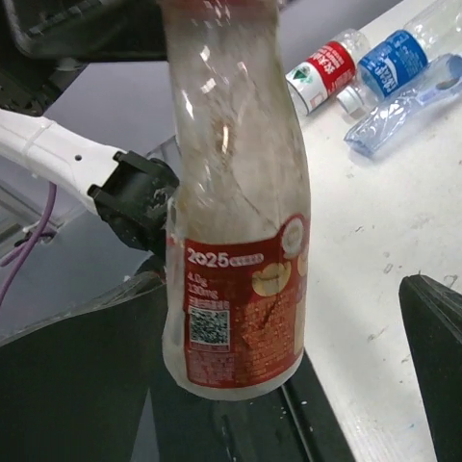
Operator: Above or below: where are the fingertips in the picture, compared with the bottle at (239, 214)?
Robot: Below.
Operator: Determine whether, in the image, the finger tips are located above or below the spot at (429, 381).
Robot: Above.
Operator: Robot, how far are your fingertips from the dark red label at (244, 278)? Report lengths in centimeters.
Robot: Around 3.4cm.
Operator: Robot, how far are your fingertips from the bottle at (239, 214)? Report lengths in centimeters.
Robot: Around 4.4cm.
